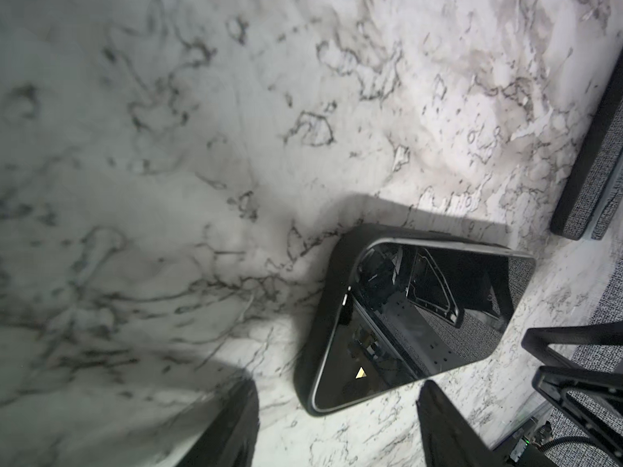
the point at (338, 235) vs the point at (258, 177) closest = The point at (258, 177).
the point at (286, 95) ↔ the point at (521, 291) distance = 18.7 cm.
farther of the point at (286, 95) and the point at (423, 367) = The point at (423, 367).
the point at (291, 94) distance from viewpoint = 7.5 cm.
farther-by the point at (521, 291) vs the point at (426, 136) = 6.4 cm.
